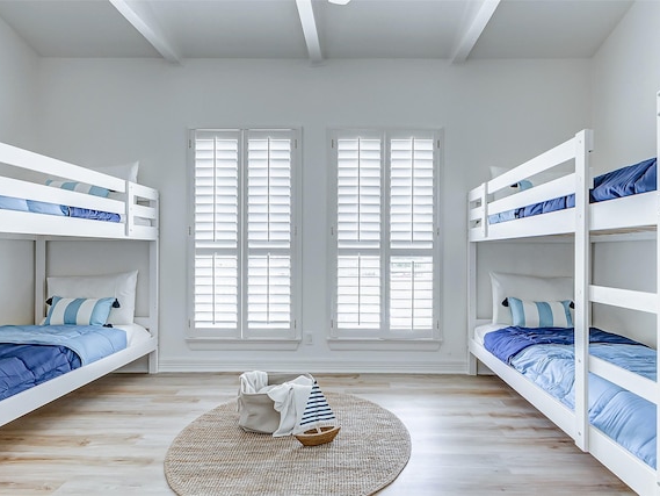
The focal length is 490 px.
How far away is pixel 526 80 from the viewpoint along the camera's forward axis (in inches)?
154

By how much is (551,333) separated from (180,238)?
109 inches

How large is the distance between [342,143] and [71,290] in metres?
2.35

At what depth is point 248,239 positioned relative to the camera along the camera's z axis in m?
3.90

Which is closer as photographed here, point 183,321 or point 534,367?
point 534,367

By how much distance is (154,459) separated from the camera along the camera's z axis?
2.29 metres

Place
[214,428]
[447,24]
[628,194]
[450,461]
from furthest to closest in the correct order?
[447,24] → [214,428] → [450,461] → [628,194]

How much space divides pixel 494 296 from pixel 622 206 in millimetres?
2045

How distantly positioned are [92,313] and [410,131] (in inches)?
107

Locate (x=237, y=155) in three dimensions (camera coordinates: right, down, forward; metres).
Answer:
(-0.73, -0.73, 3.90)

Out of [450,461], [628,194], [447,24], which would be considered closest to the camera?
[628,194]

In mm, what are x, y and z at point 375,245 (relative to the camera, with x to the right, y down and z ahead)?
(355, -18, 3888)

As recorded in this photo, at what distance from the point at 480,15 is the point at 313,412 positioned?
102 inches

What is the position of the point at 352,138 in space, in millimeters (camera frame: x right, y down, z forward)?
(173, -860, 3902)

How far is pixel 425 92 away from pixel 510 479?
9.45 feet

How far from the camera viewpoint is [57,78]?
3961mm

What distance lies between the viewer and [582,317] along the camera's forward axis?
2015mm

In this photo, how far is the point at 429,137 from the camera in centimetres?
391

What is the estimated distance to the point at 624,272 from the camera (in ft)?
11.2

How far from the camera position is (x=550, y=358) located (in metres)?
2.42

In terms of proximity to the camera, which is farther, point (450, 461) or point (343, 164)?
point (343, 164)

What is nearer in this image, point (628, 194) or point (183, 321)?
point (628, 194)

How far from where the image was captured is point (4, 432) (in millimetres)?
2641
